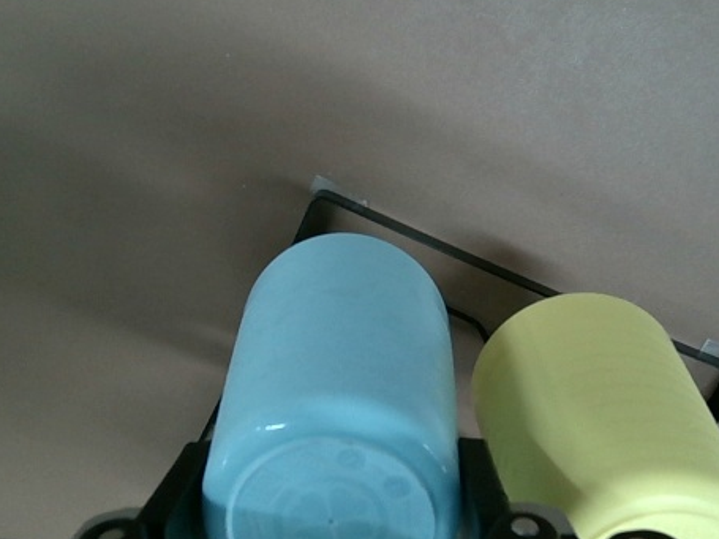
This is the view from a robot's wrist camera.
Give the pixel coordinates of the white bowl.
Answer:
Not found.
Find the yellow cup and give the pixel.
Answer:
[607, 430]
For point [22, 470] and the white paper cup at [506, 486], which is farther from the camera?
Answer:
No white paper cup in this image.
